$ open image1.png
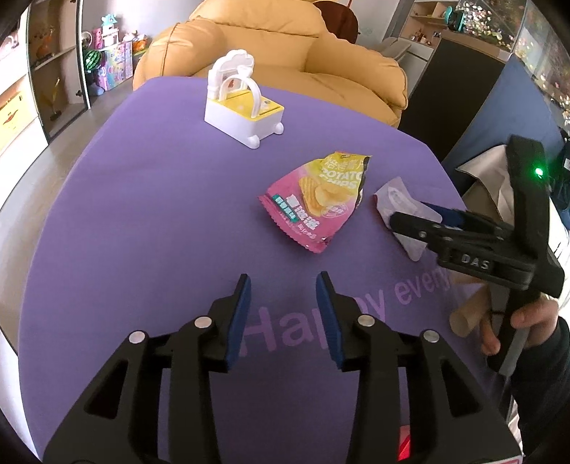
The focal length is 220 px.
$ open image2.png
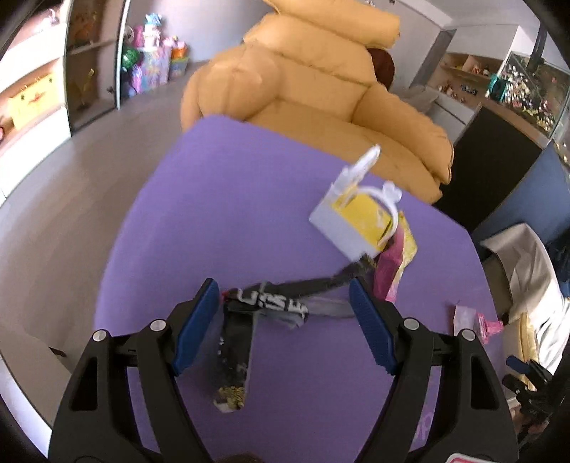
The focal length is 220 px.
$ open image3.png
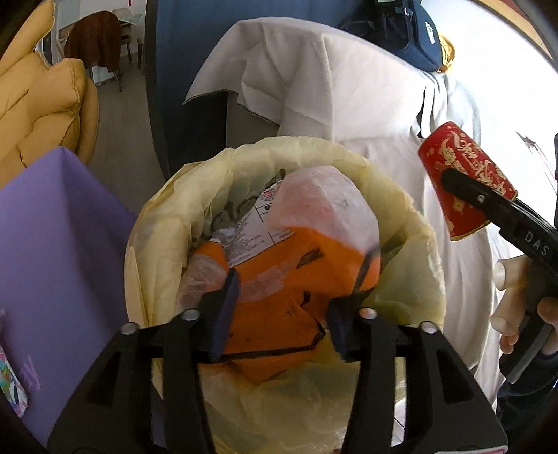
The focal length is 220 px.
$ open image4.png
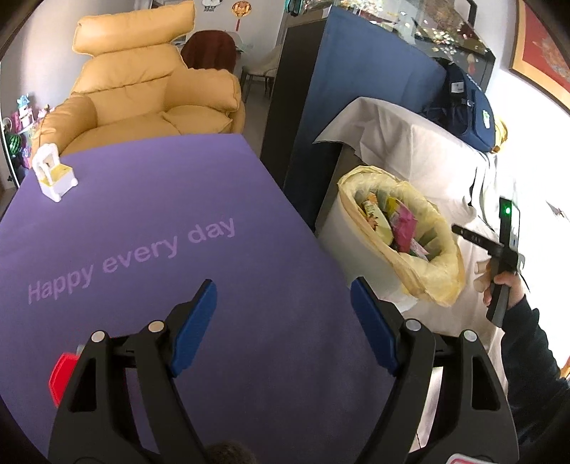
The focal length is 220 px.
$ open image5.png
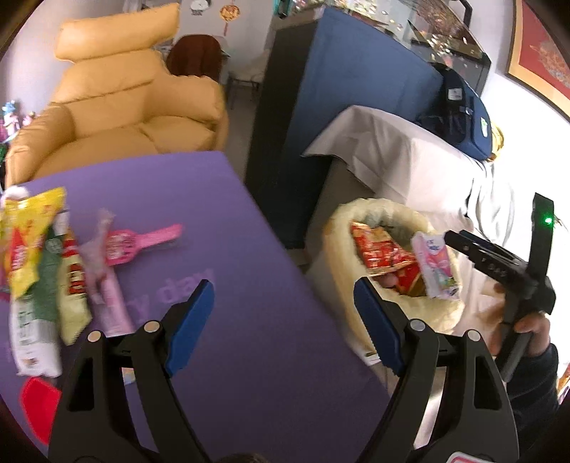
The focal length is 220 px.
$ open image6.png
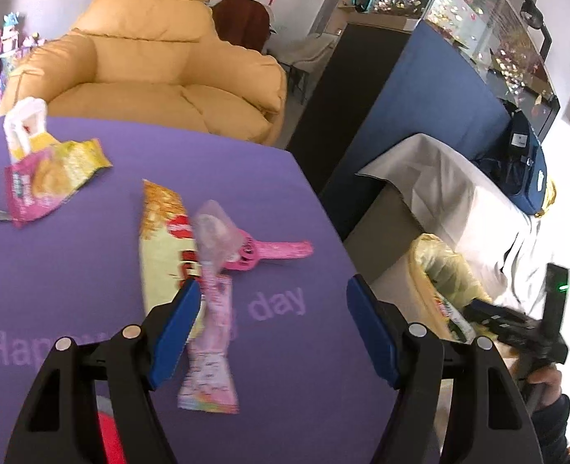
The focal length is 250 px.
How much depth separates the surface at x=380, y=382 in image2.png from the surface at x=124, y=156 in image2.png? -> ~70.7cm
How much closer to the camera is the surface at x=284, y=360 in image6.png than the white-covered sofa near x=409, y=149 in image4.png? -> 24.7cm
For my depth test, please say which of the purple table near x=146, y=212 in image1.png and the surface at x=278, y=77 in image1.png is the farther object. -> The surface at x=278, y=77 in image1.png
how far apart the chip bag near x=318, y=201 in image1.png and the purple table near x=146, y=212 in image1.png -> ~12.1cm
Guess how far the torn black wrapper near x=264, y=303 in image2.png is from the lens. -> ~10.8cm
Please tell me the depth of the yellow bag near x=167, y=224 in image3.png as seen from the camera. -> ~12.0cm
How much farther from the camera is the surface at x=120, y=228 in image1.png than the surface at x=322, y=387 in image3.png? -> 3.4cm
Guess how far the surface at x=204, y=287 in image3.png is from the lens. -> ~10.5cm
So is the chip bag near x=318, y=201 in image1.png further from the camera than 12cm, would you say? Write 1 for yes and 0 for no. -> 1
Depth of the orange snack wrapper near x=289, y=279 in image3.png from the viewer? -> ~10.0cm
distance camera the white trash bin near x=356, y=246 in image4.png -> ~26.7cm
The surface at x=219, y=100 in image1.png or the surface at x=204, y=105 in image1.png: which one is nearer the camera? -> The surface at x=219, y=100 in image1.png
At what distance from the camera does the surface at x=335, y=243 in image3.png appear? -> ~9.9cm
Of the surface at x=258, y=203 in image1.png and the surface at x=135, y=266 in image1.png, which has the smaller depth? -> The surface at x=135, y=266 in image1.png
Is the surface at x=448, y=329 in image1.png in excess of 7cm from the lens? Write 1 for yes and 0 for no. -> 1
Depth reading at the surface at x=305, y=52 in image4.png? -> ~53.4cm
